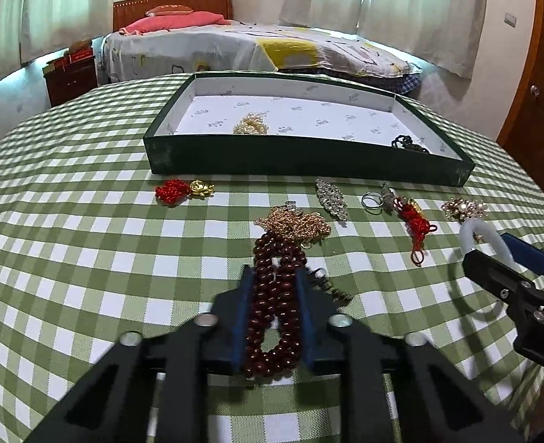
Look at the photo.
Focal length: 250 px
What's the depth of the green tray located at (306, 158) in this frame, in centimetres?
18.7
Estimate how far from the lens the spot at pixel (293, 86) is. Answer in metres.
0.327
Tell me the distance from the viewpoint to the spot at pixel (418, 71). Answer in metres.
1.202
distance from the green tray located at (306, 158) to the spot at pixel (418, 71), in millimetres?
1670
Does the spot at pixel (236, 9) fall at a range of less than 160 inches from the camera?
Yes.
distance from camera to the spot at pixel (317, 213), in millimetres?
164
